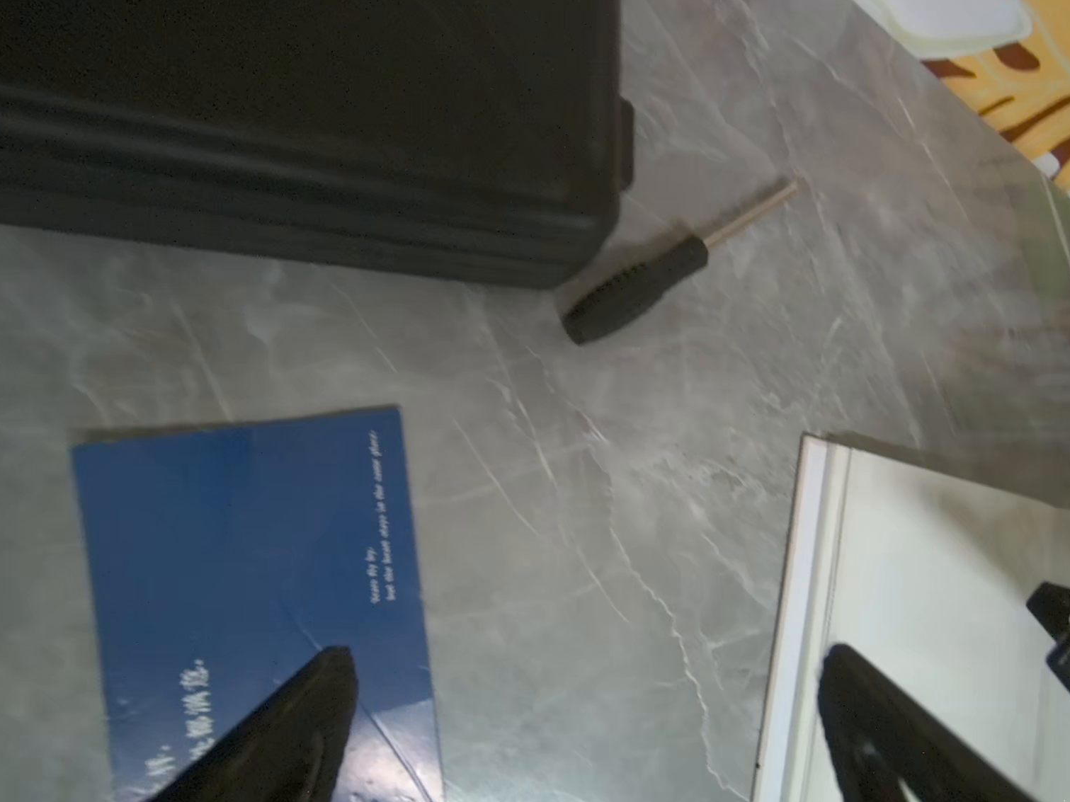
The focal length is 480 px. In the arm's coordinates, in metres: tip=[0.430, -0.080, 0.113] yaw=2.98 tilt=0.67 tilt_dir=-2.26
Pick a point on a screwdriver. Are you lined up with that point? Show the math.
Screwdriver: pixel (626, 296)
Spot straight below the gripper: (488, 568)
Error right in the image ≈ 0.051 m
Error up in the image ≈ 0.104 m
Image right, in the arm's axes = (cos(yaw), sin(yaw)) = (cos(2.98), sin(2.98)) = (-0.987, 0.161)
Image up, in the arm's axes = (-sin(yaw), cos(yaw)) = (-0.161, -0.987)
Move = error right × image right + error up × image up = 0.051 × (-0.987, 0.161) + 0.104 × (-0.161, -0.987) = (-0.067, -0.094) m
New position = tip + move = (0.430, -0.080) + (-0.067, -0.094) = (0.363, -0.174) m
Length of the move = √((-0.067)² + (-0.094)²) = 0.115 m
Lined up (within 0.02 m)? 0.115 ≥ 0.02, so no
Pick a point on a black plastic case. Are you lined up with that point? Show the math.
Black plastic case: pixel (371, 127)
Spot straight below the gripper: (488, 568)
Error right in the image ≈ -0.045 m
Error up in the image ≈ 0.118 m
Image right, in the arm's axes = (cos(yaw), sin(yaw)) = (cos(2.98), sin(2.98)) = (-0.987, 0.161)
Image up, in the arm's axes = (-sin(yaw), cos(yaw)) = (-0.161, -0.987)
Move = error right × image right + error up × image up = -0.045 × (-0.987, 0.161) + 0.118 × (-0.161, -0.987) = (0.025, -0.124) m
New position = tip + move = (0.430, -0.080) + (0.025, -0.124) = (0.455, -0.204) m
Length of the move = √(0.025² + (-0.124)²) = 0.126 m
Lined up (within 0.02 m)? 0.126 ≥ 0.02, so no
